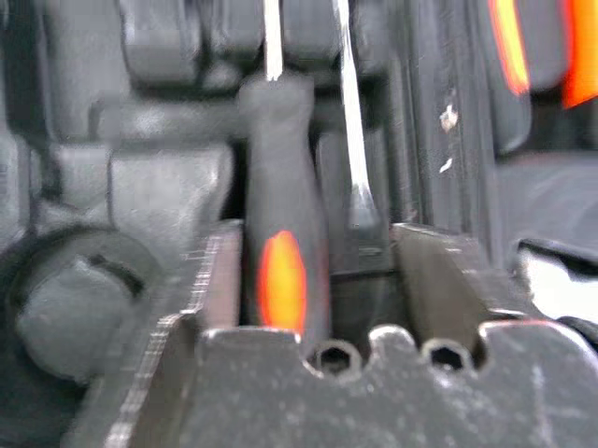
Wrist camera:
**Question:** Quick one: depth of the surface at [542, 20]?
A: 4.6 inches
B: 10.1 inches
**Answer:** A

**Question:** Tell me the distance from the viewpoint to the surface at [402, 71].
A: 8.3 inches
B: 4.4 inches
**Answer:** B

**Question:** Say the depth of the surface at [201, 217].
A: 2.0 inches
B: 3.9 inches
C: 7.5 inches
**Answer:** B

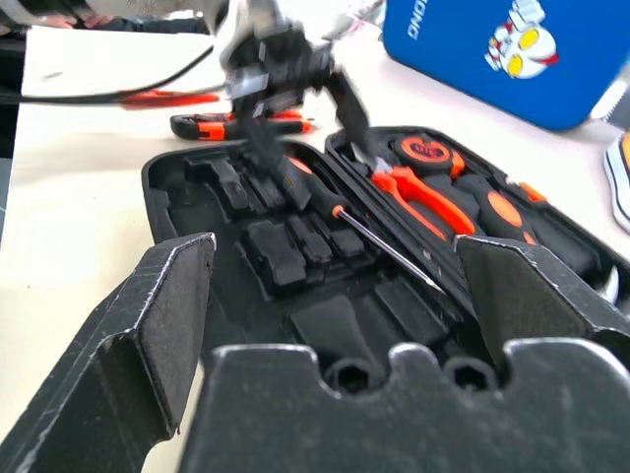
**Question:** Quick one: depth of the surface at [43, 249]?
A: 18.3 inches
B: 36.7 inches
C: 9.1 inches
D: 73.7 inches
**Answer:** C

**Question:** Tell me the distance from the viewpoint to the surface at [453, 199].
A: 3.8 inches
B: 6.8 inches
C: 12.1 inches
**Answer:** C

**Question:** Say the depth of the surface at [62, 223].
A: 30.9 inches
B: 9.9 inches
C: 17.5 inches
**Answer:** B

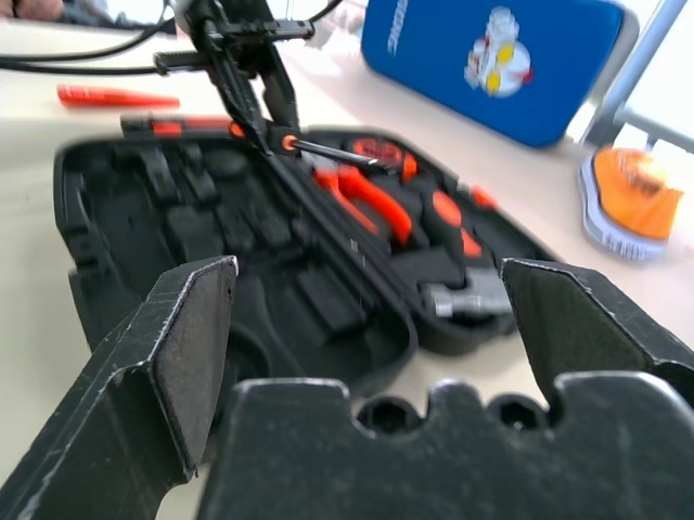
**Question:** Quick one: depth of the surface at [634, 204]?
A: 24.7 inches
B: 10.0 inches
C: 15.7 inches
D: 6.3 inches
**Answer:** C

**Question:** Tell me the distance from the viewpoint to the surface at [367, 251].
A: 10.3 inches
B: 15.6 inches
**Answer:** A

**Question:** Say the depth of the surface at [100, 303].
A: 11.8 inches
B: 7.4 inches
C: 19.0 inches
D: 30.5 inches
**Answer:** B

